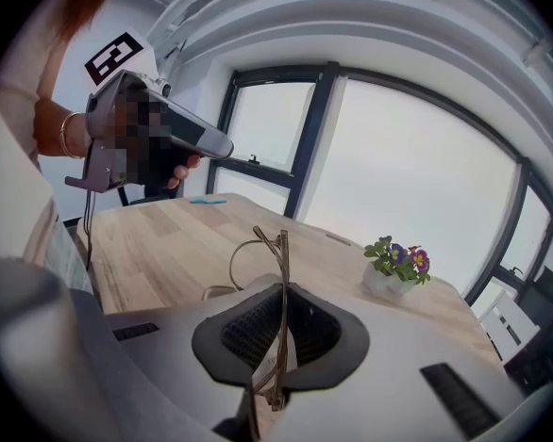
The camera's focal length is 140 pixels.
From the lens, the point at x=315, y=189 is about 39 inches away.
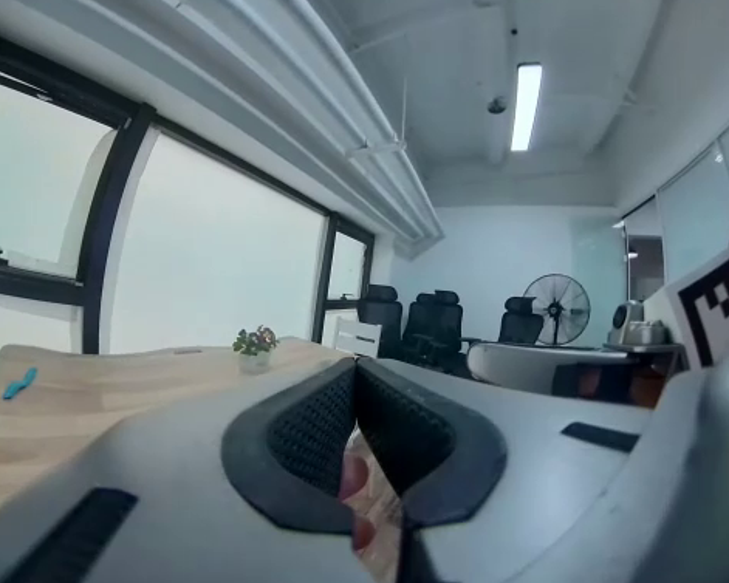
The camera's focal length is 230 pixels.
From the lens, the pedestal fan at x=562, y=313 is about 88 inches away.
